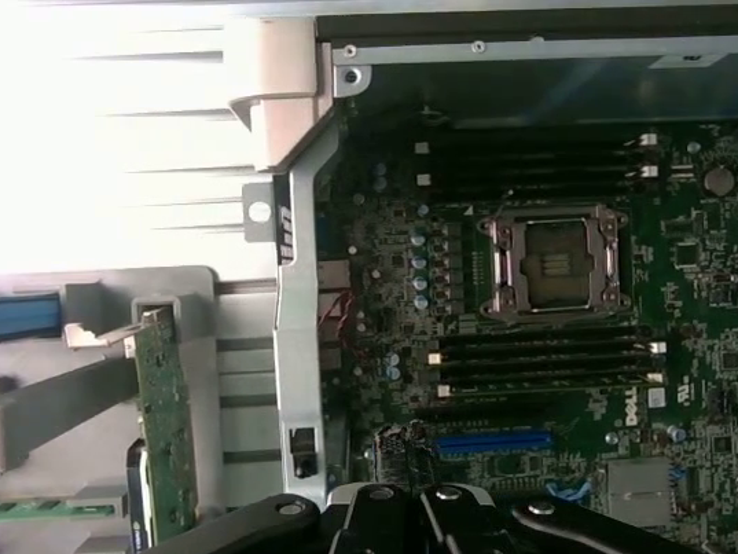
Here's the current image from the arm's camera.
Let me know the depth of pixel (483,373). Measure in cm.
35.6
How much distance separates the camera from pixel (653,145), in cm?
34.4
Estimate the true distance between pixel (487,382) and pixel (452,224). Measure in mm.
107
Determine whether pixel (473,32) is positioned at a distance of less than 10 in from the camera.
Yes.
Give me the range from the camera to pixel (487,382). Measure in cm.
35.6
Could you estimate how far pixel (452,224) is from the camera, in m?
0.354
